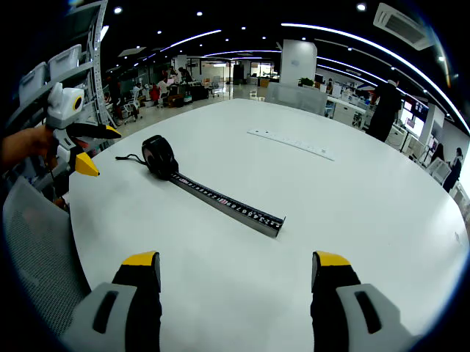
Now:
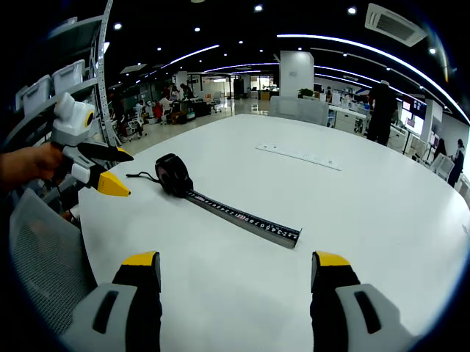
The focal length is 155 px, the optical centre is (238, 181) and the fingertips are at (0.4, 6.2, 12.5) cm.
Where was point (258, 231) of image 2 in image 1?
[241, 217]
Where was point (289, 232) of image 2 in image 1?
[272, 220]
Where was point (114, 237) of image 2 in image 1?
[101, 221]
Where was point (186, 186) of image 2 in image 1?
[172, 168]
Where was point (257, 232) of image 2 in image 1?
[240, 218]
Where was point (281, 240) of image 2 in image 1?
[264, 228]
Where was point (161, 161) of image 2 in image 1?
[147, 143]
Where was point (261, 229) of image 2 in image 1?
[244, 216]
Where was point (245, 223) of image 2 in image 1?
[228, 208]
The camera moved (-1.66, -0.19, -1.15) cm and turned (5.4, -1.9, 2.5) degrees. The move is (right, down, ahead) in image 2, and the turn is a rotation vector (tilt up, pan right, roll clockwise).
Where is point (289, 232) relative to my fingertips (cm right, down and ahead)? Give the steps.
In image 1: (272, 220)
Lens distortion: small
With the camera's turn undone = (272, 220) rotated by (-5.4, 1.9, -2.5) degrees = (281, 235)
Disparity in x = 281 - 289 = -8 px, too small to triangulate
Depth by eye ≈ 21.9 cm
Right of the camera ≈ 7.9 cm
Down from the camera ≈ 7.8 cm
From the fingertips = (right, down, depth) - fingertips = (7.9, 7.8, 21.9) - (0.4, 6.2, 12.5) = (7.5, 1.6, 9.4) cm
Is that point where the fingertips would close? no
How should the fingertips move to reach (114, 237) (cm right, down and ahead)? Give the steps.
In image 1: (101, 221)
Lens distortion: too large to triangulate
Depth by eye ≈ 22.0 cm
Right of the camera ≈ -24.3 cm
Down from the camera ≈ 11.2 cm
From the fingertips = (right, down, depth) - fingertips = (-24.3, 11.2, 22.0) - (0.4, 6.2, 12.5) = (-24.7, 5.0, 9.5) cm
Is that point where the fingertips would close? no
